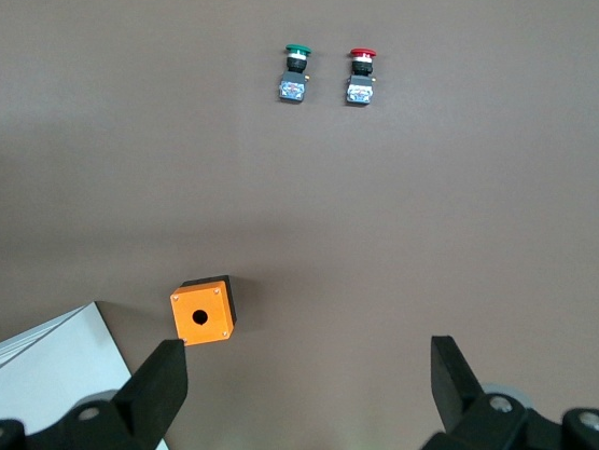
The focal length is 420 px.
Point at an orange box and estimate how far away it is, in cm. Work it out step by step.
Position in the image: (203, 309)
Edges: (174, 315), (232, 306)
Span in the image = sqrt((232 - 174)^2 + (315 - 306)^2) = 59 px
Actual span: about 8.2 cm
Depth = focal length * actual span / span in the image = 420 * 8.2 / 59 = 58.4 cm
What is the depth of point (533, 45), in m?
0.648
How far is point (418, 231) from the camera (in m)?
0.668
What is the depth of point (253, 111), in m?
0.634
